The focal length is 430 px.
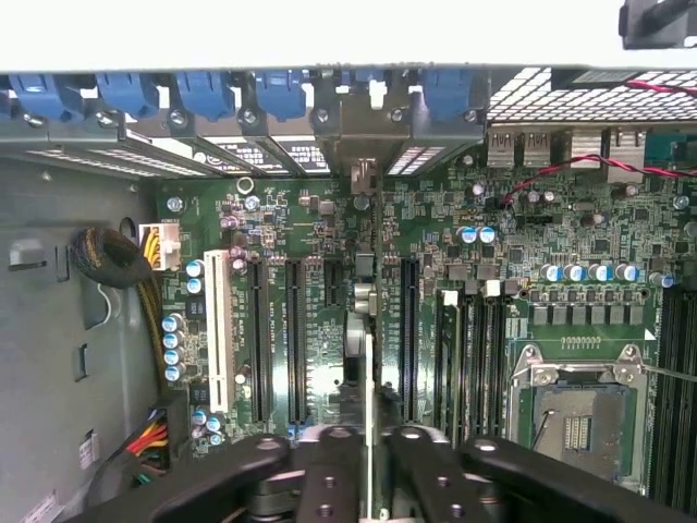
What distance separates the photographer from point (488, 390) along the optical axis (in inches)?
9.32

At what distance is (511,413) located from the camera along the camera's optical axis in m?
0.24

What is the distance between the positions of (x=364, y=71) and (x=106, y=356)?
6.70 inches

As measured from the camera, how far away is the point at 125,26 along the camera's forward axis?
0.08 m

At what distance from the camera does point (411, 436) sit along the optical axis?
0.11 metres

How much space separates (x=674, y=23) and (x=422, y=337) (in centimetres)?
17.9

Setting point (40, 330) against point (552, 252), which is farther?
point (552, 252)

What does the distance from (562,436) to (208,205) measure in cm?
23.3

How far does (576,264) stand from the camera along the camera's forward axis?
228 mm

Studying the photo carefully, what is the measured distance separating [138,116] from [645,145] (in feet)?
0.75

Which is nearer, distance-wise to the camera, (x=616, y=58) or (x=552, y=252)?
(x=616, y=58)

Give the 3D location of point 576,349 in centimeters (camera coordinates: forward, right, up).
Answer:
(23.4, 12.6, -4.6)

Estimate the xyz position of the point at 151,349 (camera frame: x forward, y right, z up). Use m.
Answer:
(0.235, -0.108, -0.046)

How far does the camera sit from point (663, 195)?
0.23 meters

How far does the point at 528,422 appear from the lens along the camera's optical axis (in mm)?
238

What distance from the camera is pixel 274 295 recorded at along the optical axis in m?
0.23

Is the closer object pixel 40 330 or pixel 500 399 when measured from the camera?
pixel 40 330
